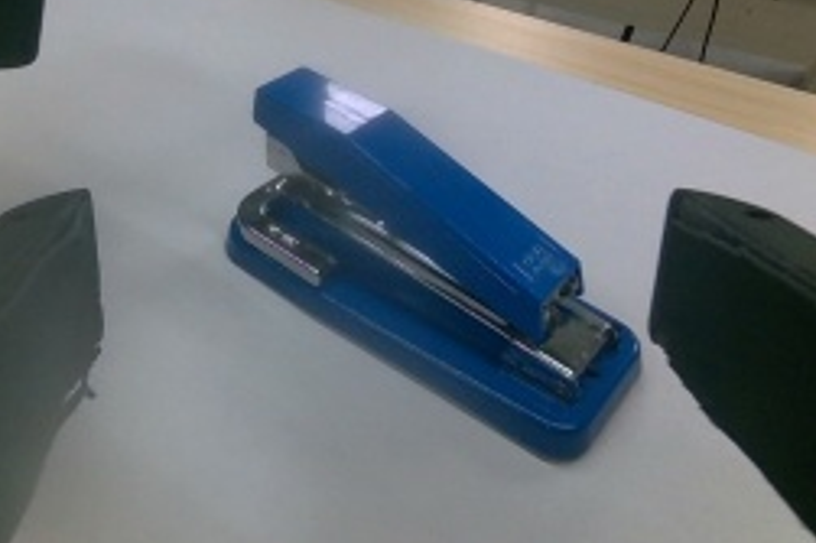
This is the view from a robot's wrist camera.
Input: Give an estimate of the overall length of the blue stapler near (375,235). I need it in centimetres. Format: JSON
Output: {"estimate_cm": 12.8}
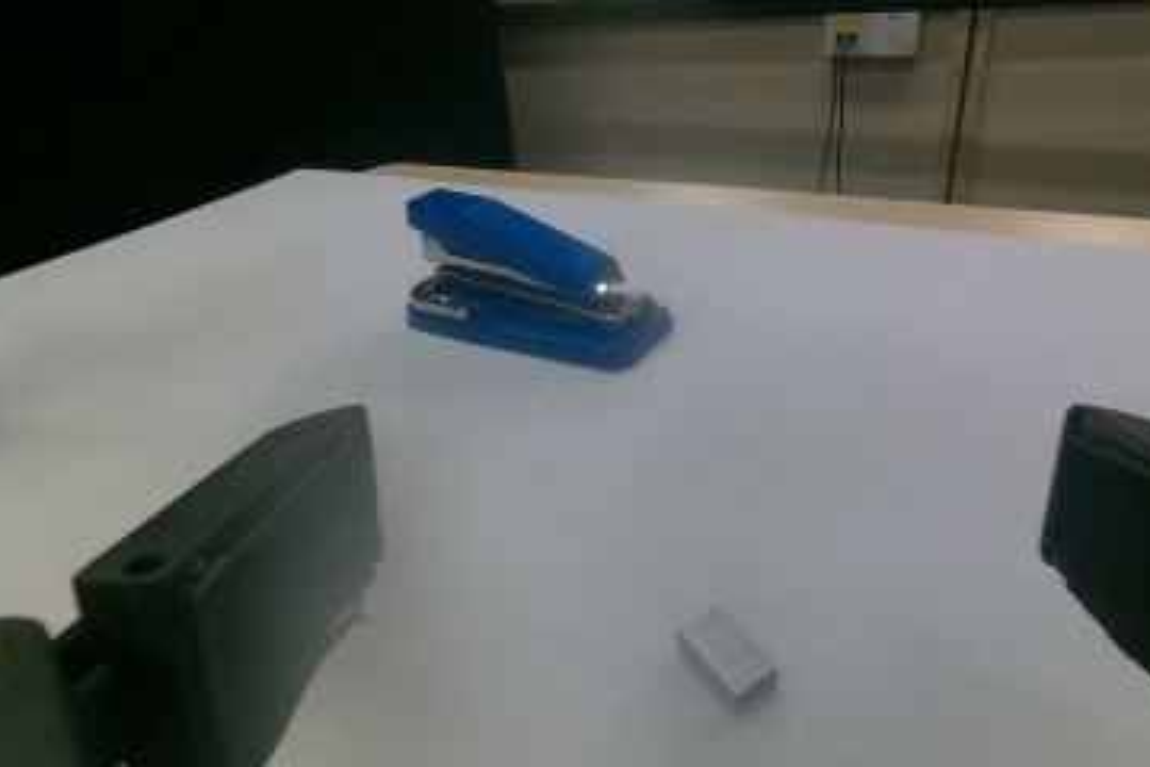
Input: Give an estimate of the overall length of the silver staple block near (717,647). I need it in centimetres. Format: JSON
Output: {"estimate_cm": 2.5}
